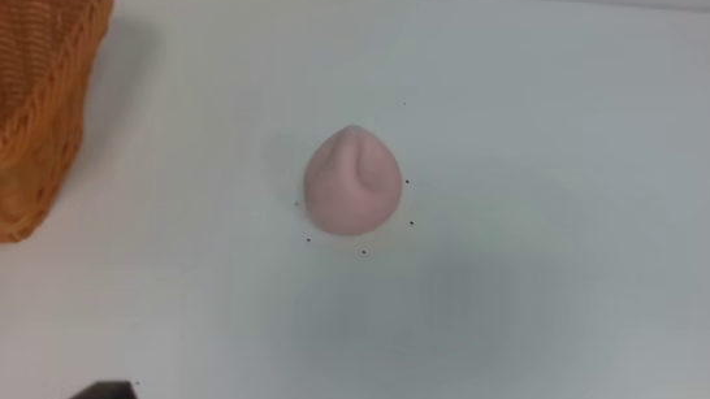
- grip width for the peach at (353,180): 6.7 centimetres
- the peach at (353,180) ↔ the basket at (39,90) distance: 18.4 centimetres
